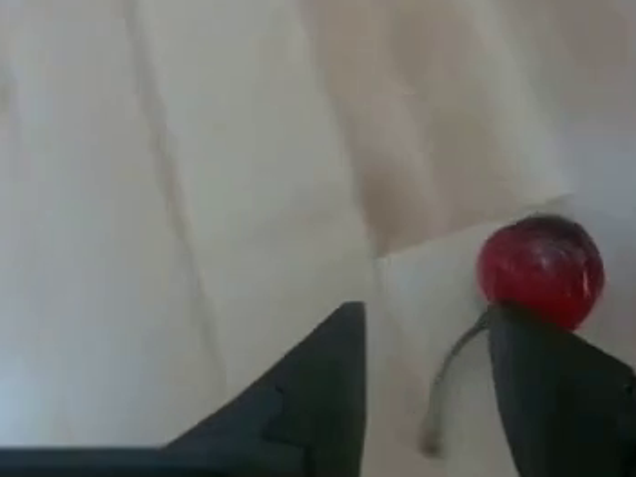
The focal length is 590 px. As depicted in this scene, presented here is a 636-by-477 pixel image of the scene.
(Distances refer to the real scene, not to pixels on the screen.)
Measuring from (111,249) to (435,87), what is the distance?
9.0cm

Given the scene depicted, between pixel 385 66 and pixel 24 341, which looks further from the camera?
pixel 24 341

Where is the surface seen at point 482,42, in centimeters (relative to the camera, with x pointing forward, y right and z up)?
(13.1, 3.8, 4.5)

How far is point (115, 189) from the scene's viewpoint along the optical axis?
0.513 feet

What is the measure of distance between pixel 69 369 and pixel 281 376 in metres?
0.098

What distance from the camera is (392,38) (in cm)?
13.8

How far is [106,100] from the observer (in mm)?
161

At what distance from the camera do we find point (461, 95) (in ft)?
0.430

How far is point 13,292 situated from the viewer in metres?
0.162

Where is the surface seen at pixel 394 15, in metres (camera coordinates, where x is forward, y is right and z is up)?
(0.139, 0.019, 0.054)

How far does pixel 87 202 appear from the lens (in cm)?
15.8

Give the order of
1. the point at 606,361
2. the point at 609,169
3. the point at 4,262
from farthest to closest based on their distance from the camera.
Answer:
1. the point at 4,262
2. the point at 609,169
3. the point at 606,361

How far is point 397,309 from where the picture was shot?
0.130 meters

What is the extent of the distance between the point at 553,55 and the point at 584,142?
0.070ft

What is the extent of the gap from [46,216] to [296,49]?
8.0 centimetres

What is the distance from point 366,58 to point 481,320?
6.7 cm

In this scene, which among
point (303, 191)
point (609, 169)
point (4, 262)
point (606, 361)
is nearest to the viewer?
point (606, 361)

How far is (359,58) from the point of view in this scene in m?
0.140

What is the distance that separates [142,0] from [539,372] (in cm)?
14.0

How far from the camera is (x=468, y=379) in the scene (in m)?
0.123

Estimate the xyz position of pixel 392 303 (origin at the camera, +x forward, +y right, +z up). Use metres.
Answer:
(0.130, 0.017, -0.014)

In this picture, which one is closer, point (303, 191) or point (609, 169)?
point (609, 169)

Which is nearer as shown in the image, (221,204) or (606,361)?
(606,361)
